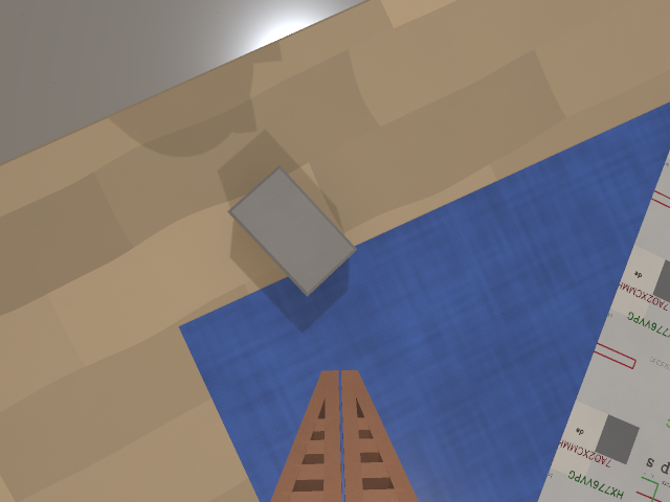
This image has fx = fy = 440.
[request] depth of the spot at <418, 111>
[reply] approx. 24.5 cm
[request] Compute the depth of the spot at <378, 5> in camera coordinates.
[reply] approx. 24.4 cm
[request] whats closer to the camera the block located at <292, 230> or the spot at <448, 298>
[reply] the block located at <292, 230>
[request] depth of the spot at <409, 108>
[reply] approx. 24.4 cm
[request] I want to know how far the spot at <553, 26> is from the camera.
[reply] approx. 25.6 cm
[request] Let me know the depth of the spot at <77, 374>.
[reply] approx. 22.0 cm
